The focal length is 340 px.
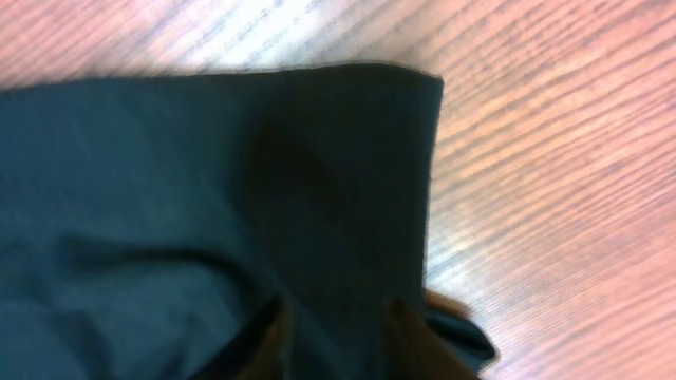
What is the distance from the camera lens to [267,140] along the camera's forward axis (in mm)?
172

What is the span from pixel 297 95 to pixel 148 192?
0.303 feet

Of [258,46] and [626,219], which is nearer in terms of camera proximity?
[258,46]

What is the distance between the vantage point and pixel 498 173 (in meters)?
0.19

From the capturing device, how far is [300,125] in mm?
170

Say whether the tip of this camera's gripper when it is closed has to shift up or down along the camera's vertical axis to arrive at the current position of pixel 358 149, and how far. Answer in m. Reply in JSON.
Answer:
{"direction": "up", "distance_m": 0.055}

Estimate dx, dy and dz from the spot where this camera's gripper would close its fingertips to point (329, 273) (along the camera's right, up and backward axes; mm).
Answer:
(-3, -14, -102)

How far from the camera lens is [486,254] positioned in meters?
0.20

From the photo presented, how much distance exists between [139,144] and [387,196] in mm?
128

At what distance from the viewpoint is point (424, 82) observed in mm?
169

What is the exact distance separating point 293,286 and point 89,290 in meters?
0.11

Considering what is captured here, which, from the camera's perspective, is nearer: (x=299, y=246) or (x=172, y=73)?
(x=172, y=73)

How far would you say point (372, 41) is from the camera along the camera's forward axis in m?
0.16

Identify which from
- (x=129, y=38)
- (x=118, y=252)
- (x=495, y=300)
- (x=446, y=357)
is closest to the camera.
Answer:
(x=446, y=357)

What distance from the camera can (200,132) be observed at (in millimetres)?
169

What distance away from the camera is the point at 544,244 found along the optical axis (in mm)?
202

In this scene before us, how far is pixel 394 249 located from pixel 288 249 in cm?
5.9

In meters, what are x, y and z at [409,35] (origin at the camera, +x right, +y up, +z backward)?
(0.036, 0.073, -0.163)

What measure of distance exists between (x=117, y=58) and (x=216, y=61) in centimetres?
4.6

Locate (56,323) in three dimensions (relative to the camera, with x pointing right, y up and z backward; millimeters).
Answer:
(-162, -79, -197)

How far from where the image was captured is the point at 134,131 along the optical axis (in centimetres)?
16.7

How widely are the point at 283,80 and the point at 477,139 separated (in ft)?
0.34

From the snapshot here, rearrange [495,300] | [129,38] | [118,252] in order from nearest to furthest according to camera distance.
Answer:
[129,38]
[118,252]
[495,300]

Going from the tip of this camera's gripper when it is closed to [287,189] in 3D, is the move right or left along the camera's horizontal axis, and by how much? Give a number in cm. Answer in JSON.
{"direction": "left", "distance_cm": 2.5}

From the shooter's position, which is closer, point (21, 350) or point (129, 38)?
point (129, 38)

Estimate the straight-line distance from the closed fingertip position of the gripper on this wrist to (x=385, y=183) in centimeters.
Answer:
9.8

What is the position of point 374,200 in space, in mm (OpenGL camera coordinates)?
(21, -6, -184)
